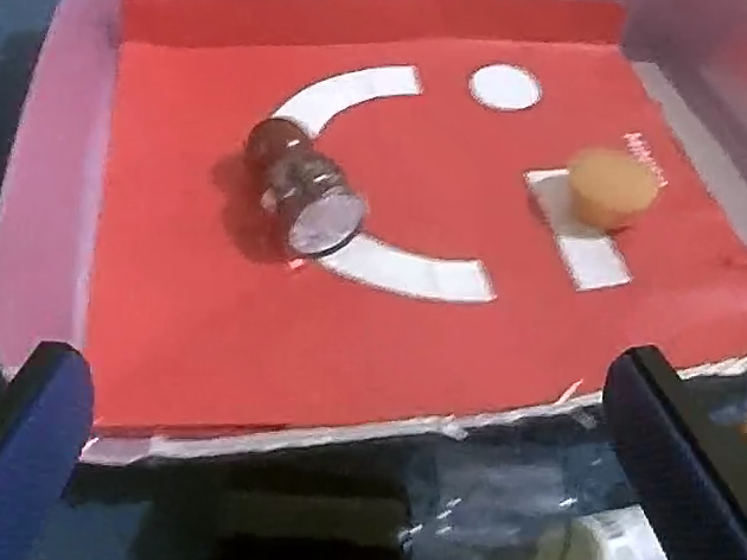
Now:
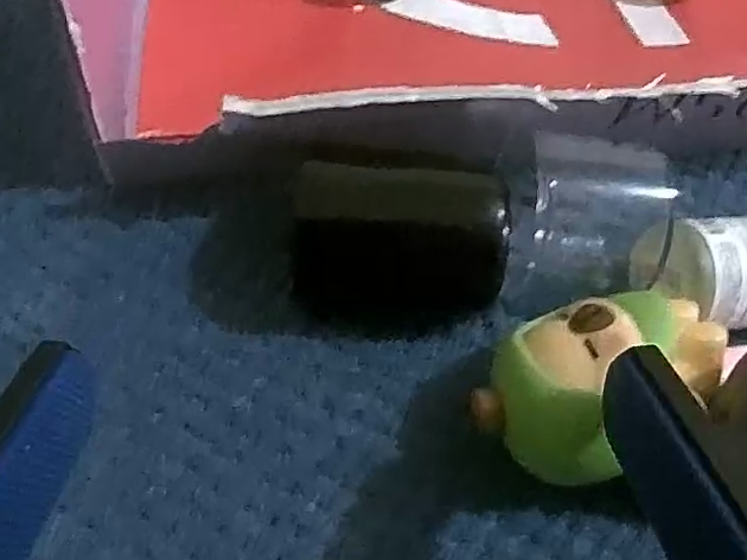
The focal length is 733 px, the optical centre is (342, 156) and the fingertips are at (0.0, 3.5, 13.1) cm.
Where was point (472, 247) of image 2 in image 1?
[379, 552]
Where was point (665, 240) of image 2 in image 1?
[564, 546]
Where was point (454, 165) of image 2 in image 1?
[363, 490]
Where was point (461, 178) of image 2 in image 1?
[369, 504]
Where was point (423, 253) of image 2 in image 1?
[335, 558]
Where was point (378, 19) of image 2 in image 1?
[314, 280]
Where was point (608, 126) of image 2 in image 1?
[519, 434]
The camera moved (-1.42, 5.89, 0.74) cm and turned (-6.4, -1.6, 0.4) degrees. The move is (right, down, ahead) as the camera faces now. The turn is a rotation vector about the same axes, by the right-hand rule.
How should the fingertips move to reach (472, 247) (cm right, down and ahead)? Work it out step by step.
Match in image 1: (379, 552)
Lens distortion: too large to triangulate
Depth by eye ≈ 14.8 cm
Right of the camera = (x − centre x) × depth ÷ focal length = (472 − 342) × 14.8 ÷ 733 = 2.6 cm
Down from the camera = (y − centre y) × depth ÷ focal length = (247 − 156) × 14.8 ÷ 733 = 1.8 cm
Offset = (right, down, depth) − fingertips = (2.6, 1.8, 14.8) − (0.0, 3.5, 13.1) = (2.6, -1.7, 1.7) cm
If I closed now, would that point be between the fingertips? no
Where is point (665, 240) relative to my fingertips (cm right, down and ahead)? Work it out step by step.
Match in image 1: (564, 546)
Lens distortion: too large to triangulate
Depth by eye ≈ 15.1 cm
Right of the camera ≈ 7.2 cm
Down from the camera ≈ 1.9 cm
Offset = (right, down, depth) − fingertips = (7.2, 1.9, 15.1) − (0.0, 3.5, 13.1) = (7.2, -1.6, 2.0) cm
If I closed now, would that point be between the fingertips? no
